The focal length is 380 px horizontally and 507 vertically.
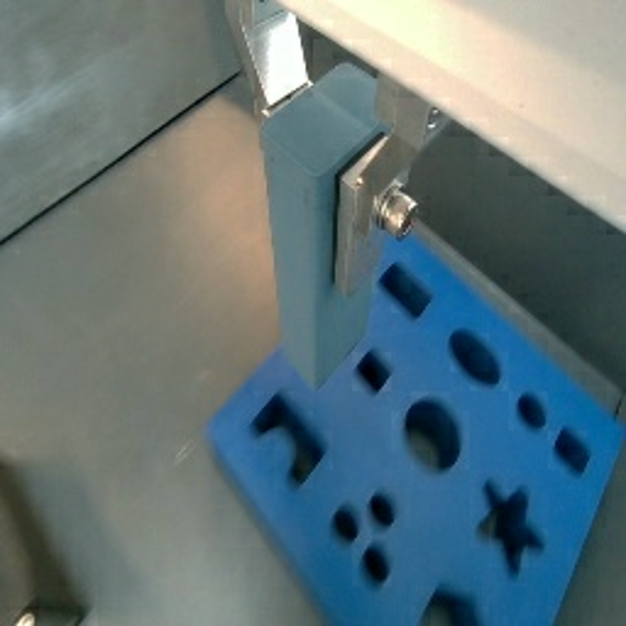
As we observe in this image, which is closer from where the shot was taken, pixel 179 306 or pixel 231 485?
pixel 231 485

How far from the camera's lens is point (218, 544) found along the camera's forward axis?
0.294m

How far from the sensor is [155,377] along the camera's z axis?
1.142 ft

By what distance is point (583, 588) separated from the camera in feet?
0.911

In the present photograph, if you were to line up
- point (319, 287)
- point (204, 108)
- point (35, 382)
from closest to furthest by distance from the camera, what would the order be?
point (319, 287)
point (35, 382)
point (204, 108)

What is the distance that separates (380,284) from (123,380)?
0.243 meters

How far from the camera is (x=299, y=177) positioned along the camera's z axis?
11.7 centimetres

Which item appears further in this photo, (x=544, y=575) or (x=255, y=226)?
(x=255, y=226)

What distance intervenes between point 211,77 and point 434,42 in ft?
1.707

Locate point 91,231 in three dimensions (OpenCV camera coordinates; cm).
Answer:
(-23.5, -6.7, 41.6)

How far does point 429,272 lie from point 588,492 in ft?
0.561

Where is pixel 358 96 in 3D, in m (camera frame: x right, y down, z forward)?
(0.017, -0.053, 0.124)

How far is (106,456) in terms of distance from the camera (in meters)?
0.317

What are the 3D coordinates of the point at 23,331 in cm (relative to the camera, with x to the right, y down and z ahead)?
(-27.1, 1.3, 36.2)

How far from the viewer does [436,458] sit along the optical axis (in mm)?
324

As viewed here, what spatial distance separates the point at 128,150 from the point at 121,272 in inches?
5.69

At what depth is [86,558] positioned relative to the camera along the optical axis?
0.286m

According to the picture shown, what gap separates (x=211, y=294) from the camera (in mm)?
387

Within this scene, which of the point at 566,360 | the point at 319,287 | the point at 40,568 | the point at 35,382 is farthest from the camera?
the point at 566,360

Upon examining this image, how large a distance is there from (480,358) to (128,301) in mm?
335

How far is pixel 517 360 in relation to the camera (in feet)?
1.025

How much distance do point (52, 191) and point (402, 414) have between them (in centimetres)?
41.7
